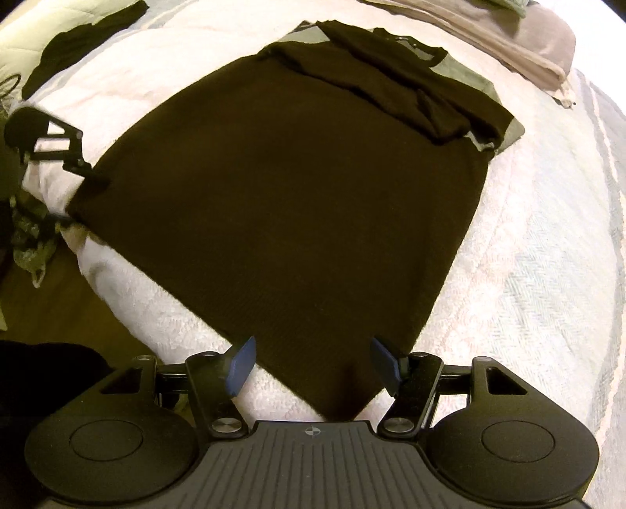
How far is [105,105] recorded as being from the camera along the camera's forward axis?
0.972ft

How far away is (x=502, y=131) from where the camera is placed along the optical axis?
0.293m

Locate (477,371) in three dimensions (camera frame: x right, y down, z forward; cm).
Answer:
(5.4, 3.1, 7.6)

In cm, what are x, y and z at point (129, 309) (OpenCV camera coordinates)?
(-15.2, 3.3, 22.0)

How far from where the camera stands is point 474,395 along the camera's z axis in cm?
6.5

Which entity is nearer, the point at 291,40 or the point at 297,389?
the point at 297,389

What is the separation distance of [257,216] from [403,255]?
126 mm

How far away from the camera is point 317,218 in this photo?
0.241 m

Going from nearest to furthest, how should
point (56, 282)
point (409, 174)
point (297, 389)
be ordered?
point (297, 389) → point (409, 174) → point (56, 282)

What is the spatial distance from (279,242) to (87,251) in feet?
0.654

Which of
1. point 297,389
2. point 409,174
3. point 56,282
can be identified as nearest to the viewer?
point 297,389

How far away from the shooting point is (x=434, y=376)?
79mm

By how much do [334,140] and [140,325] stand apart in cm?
25.0

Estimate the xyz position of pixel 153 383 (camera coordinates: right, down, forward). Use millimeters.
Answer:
(-43, 32, 70)

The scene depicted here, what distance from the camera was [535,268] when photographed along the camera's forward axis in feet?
0.786

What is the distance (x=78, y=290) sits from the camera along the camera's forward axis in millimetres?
751

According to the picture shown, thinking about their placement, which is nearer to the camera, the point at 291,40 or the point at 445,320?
the point at 445,320

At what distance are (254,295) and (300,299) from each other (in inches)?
1.33

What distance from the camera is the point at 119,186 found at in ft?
0.790

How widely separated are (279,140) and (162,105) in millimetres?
162

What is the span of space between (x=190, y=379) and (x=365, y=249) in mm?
182

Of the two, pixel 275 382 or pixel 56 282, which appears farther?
pixel 56 282

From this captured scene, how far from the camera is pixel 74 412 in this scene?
0.049 metres
